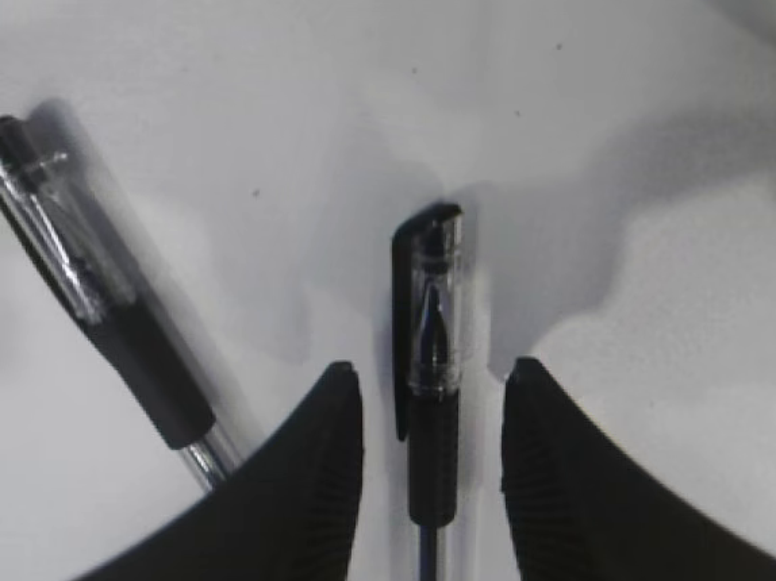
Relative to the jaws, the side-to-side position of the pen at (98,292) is 6.0 cm left.
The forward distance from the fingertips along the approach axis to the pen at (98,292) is 0.9 cm.
